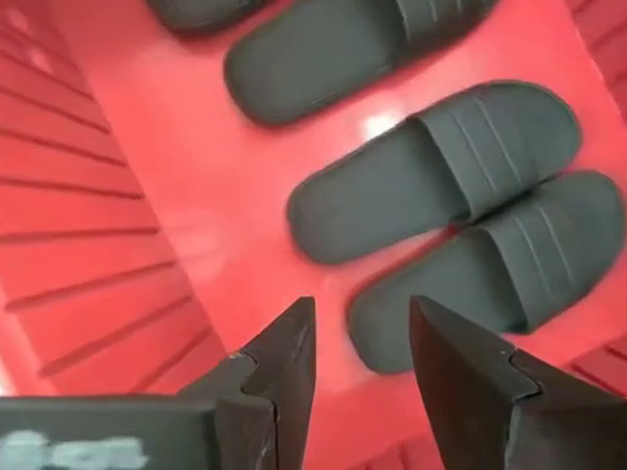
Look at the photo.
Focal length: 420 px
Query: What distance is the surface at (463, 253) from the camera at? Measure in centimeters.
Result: 32.6 centimeters
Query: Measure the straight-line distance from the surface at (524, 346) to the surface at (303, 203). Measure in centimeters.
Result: 22.2 centimeters
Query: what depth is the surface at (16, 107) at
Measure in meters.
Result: 0.262 meters
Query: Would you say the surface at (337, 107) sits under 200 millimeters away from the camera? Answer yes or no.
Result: No
